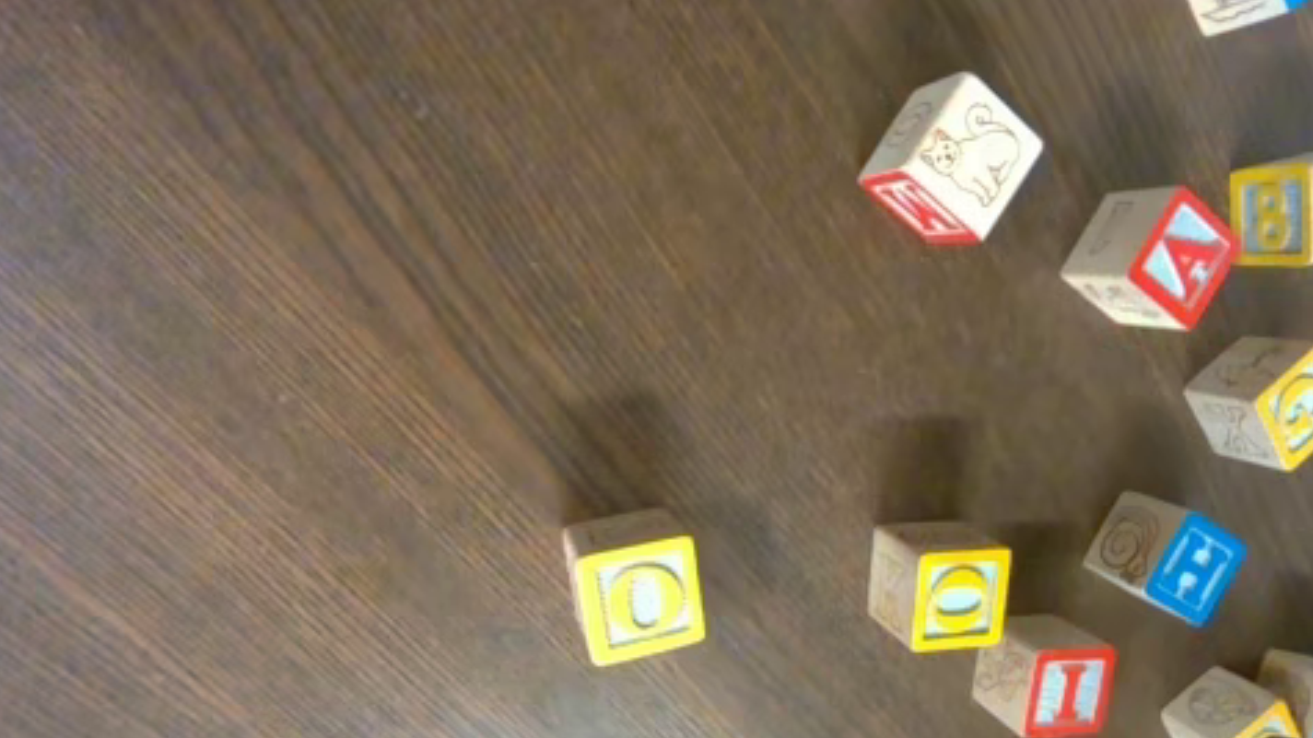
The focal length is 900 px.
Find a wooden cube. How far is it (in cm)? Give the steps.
Pixel: (955, 153)
Edge pixels: (896, 122), (1009, 197)
Size in pixels = √((1009 - 896)² + (197 - 122)²) = 136 px
True size ≈ 3.6 cm
Depth = focal length × true size / size in pixels = 900 × 3.6 / 136 = 23.8 cm
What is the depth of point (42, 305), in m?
0.203
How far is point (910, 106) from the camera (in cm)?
24.2
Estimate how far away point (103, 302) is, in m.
0.206
